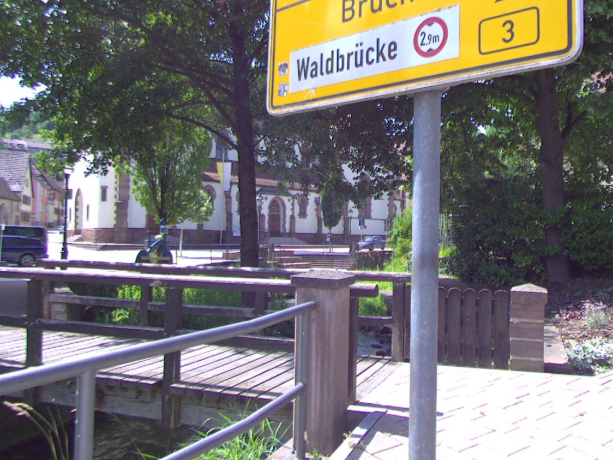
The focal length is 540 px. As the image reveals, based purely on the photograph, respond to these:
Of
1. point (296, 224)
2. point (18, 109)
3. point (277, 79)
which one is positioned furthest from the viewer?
point (296, 224)

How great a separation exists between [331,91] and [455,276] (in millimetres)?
14184

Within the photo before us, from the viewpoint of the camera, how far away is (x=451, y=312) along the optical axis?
12.7m

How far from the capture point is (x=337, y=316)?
1854cm

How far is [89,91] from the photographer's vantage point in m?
9.18

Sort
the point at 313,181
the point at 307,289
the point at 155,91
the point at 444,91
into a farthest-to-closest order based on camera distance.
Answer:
1. the point at 307,289
2. the point at 313,181
3. the point at 155,91
4. the point at 444,91

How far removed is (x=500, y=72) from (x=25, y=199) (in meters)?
89.5

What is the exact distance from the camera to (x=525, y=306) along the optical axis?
362 inches

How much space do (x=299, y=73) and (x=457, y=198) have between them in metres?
15.4

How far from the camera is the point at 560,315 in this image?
7.70 meters

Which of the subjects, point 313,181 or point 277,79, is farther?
point 313,181

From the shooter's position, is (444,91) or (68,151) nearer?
(444,91)

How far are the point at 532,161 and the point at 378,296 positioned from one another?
6743 mm

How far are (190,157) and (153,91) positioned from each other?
16.6 meters

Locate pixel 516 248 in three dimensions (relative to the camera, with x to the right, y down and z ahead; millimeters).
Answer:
(5583, 469, 13966)

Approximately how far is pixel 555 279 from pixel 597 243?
1.24m

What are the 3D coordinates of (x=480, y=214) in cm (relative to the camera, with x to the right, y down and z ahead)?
(445, -38, 1351)

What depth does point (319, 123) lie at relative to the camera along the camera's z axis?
15217 millimetres

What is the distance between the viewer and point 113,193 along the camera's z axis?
52.3 metres

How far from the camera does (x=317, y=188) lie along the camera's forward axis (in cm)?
1597

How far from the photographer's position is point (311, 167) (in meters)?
17.6

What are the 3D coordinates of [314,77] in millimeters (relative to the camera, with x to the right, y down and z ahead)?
(48, -807, 2969)
